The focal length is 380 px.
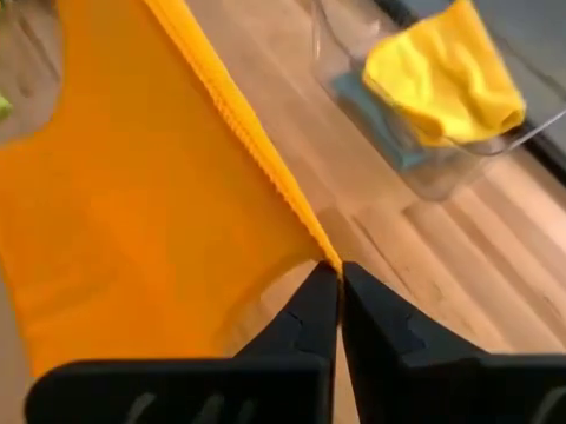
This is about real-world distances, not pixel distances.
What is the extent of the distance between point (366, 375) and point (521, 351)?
372 mm

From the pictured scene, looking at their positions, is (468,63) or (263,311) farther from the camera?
(468,63)

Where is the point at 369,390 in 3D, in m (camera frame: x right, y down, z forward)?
(0.017, 0.035, 0.073)

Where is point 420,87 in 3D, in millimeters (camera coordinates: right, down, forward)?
(152, -137, 415)

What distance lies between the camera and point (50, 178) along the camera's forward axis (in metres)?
0.376

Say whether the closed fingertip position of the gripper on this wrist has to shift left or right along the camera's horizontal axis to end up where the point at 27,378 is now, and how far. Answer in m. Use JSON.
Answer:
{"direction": "left", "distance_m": 0.221}

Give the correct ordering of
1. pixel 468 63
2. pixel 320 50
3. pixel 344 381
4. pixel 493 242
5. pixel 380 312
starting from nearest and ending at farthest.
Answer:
pixel 380 312
pixel 344 381
pixel 493 242
pixel 468 63
pixel 320 50

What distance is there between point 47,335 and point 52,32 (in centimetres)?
35.7

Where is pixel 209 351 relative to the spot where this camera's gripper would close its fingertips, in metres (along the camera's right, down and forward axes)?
(-0.078, 0.099, 0.218)

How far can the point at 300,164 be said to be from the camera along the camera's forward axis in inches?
16.31

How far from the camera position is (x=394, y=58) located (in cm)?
42.0

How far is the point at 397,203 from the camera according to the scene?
0.401m

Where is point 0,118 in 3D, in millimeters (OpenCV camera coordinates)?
(-295, -98, 415)

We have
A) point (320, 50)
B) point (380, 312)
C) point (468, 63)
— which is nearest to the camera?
point (380, 312)

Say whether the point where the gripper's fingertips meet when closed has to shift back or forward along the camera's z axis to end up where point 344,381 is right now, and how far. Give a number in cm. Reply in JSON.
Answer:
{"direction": "forward", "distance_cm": 21.8}

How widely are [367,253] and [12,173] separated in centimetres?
35.2

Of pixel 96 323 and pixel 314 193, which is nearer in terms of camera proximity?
pixel 96 323

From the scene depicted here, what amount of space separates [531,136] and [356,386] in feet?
1.578

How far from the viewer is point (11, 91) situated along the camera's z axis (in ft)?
1.413

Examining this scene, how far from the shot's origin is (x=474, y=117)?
42.4 cm

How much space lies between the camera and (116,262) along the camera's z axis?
350 mm

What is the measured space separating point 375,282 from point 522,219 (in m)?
0.393

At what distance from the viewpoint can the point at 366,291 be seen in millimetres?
83

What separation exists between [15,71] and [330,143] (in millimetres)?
361

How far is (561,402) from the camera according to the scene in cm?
3.5

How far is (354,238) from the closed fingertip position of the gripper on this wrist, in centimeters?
27.9

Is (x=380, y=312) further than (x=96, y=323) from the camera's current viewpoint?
No
